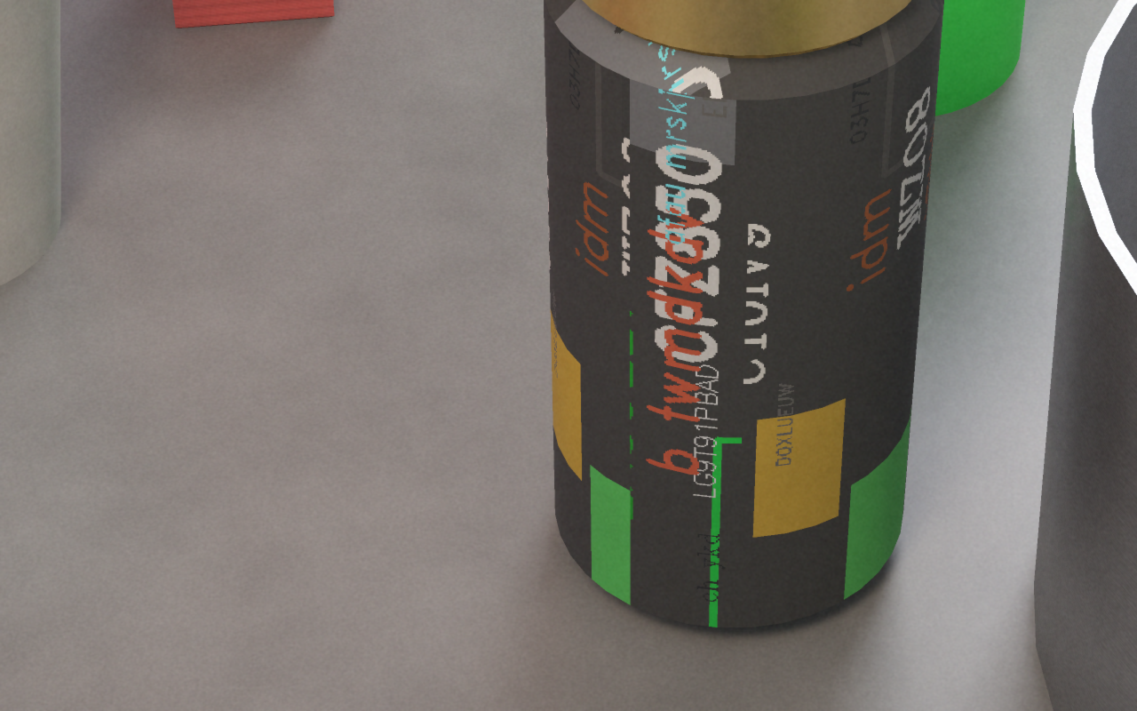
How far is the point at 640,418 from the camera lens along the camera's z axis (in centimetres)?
55.8

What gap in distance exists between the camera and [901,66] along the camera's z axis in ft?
1.687

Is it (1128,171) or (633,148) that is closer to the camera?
(633,148)

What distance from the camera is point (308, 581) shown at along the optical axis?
606 millimetres

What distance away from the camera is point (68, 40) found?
748mm

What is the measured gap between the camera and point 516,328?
66.3 centimetres

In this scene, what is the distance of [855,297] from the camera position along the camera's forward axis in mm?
540

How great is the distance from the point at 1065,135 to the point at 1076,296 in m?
0.196

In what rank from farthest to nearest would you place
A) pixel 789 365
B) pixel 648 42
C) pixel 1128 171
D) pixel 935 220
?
1. pixel 935 220
2. pixel 1128 171
3. pixel 789 365
4. pixel 648 42

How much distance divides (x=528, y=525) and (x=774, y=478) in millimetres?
73

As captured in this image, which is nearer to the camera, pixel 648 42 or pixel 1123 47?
pixel 648 42

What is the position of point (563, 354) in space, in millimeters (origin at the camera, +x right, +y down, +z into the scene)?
(-1, 0, 570)

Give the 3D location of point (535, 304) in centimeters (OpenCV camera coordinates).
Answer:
(-0.7, -1.1, 67.0)

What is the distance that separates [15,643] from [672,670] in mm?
128

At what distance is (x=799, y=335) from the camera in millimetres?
540

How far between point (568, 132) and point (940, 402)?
0.144 metres

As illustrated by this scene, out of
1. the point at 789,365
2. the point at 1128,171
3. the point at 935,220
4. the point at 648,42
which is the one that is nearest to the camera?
the point at 648,42

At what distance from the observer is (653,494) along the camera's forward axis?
56.8 cm

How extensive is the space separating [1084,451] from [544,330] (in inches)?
6.48

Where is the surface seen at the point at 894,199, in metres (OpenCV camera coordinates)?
(0.057, -0.027, 0.533)

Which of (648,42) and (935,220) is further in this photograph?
(935,220)

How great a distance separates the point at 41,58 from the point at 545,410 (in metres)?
0.130

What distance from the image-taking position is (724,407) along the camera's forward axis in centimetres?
54.9
